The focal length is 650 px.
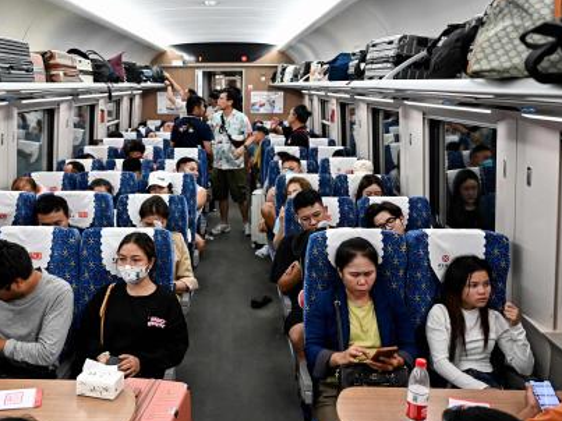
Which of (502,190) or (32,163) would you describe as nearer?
(502,190)

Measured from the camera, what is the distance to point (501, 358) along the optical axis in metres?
3.78

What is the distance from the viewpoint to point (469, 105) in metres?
4.95

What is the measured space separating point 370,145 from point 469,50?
604 cm

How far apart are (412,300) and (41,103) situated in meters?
5.97

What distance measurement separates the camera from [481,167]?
19.1 feet

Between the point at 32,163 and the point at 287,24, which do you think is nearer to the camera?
the point at 32,163

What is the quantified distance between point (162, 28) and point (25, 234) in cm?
1064

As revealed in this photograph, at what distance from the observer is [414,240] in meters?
3.84

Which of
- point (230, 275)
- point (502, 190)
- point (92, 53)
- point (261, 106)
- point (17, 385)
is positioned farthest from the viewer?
point (261, 106)

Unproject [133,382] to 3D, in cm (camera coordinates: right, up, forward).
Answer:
(-68, -80, 295)

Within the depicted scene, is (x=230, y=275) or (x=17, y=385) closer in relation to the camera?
(x=17, y=385)

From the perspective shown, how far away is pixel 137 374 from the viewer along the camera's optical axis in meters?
3.49

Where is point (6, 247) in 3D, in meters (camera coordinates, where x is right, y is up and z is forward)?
(-1.42, -0.19, 3.23)

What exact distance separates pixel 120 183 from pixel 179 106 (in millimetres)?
11237

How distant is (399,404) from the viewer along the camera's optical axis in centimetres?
275

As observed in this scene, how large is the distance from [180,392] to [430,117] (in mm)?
4484

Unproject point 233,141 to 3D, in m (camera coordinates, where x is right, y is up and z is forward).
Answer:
(-0.71, 1.03, 9.57)

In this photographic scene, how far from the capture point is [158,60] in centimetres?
2098

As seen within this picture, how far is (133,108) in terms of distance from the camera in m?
15.8

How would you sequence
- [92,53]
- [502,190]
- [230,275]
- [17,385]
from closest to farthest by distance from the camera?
1. [17,385]
2. [502,190]
3. [230,275]
4. [92,53]

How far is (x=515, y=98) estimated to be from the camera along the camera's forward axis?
2965 millimetres

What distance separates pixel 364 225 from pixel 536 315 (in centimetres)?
158
